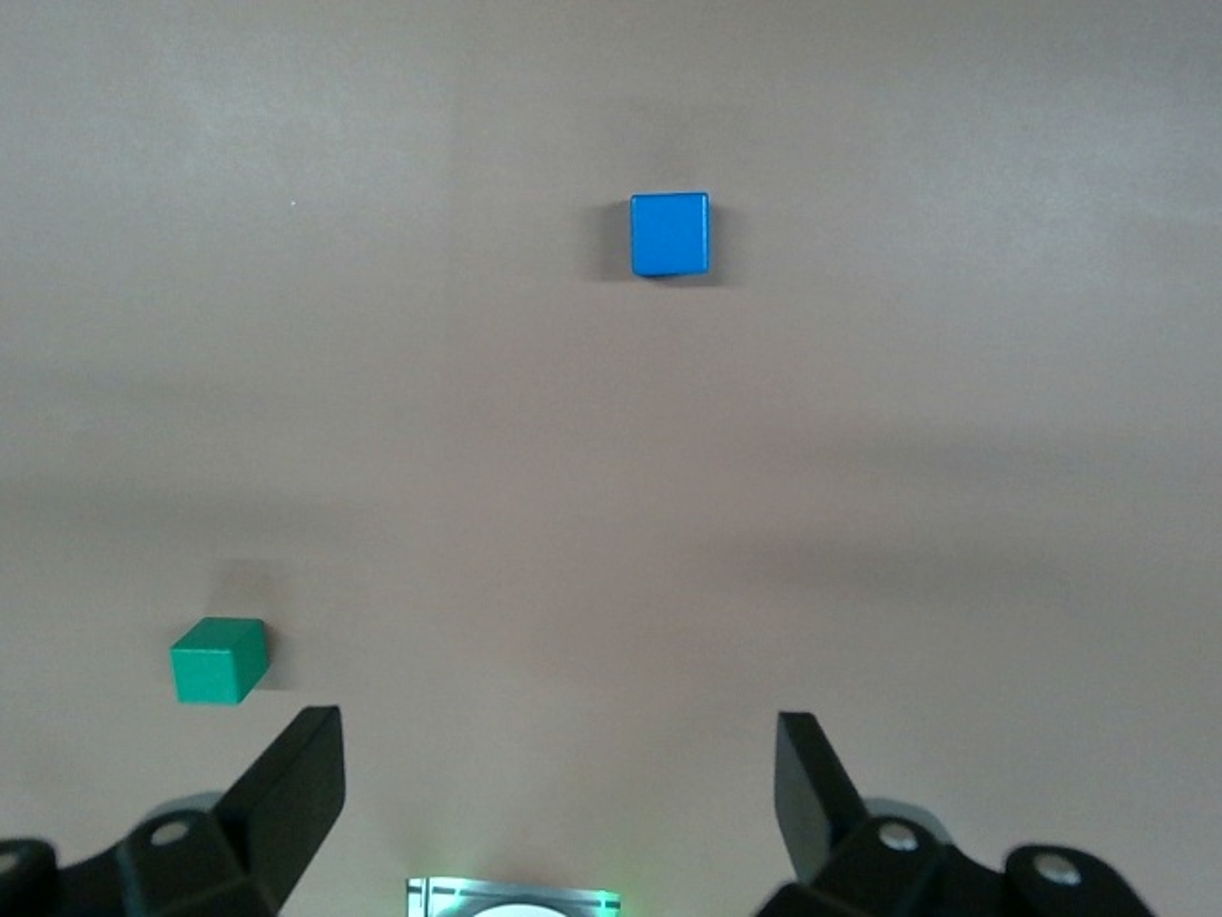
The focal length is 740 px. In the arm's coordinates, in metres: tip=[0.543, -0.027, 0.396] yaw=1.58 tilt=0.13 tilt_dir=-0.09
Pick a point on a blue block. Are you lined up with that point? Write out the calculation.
Blue block: at (669, 220)
Spot straight below the gripper: (602, 408)
Error right in the image ≈ 0.045 m
Error up in the image ≈ 0.131 m
Image right, in the arm's axes = (cos(yaw), sin(yaw)) = (cos(1.58), sin(1.58)) = (-0.009, 1.000)
Image up, in the arm's axes = (-sin(yaw), cos(yaw)) = (-1.000, -0.009)
Move = error right * image right + error up * image up = 0.045 * (-0.009, 1.000) + 0.131 * (-1.000, -0.009) = (-0.131, 0.044) m
Goal = tip + move = (0.543, -0.027) + (-0.131, 0.044) = (0.412, 0.017) m
Length of the move = sqrt((-0.131)^2 + 0.044^2) = 0.138 m
Lined up (within 0.02 m)? 0.138 >= 0.02, so no
